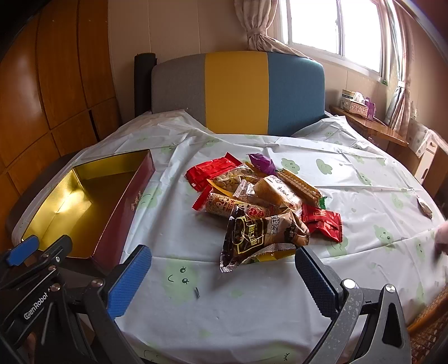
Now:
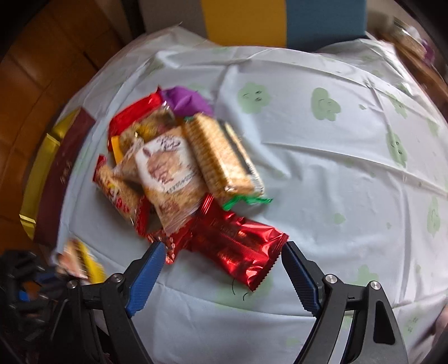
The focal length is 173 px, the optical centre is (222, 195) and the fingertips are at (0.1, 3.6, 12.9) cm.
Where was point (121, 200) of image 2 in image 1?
[254, 209]
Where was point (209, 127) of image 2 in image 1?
[292, 174]
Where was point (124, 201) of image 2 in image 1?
[258, 209]
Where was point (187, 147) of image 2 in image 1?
[284, 182]
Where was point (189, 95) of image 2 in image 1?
[270, 160]
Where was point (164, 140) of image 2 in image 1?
[272, 178]
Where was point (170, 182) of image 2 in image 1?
[288, 195]
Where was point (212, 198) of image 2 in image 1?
[306, 203]
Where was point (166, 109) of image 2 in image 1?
[248, 167]
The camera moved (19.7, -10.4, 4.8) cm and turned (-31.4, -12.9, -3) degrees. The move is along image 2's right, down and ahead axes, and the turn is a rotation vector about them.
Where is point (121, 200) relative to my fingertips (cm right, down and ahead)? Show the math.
Match in image 1: (254, 209)
Lens distortion: too large to triangulate
Estimated depth ~ 15.1 cm
Right of the camera ~ -10.2 cm
Down from the camera ~ 0.5 cm
Offset = (right, down, depth) - fingertips = (-10.2, 0.5, 15.1) - (0.1, 3.6, 12.9) = (-10.3, -3.1, 2.2) cm
Between the fingers? no
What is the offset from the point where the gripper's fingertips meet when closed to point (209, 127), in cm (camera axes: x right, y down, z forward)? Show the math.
Match in image 1: (292, 174)
Lens distortion: too large to triangulate
Estimated depth ~ 14.3 cm
Right of the camera ~ -1.1 cm
Down from the camera ~ -6.0 cm
Offset = (right, down, depth) - fingertips = (-1.1, -6.0, 14.3) - (0.1, 3.6, 12.9) = (-1.2, -9.6, 1.4) cm
Between the fingers? no
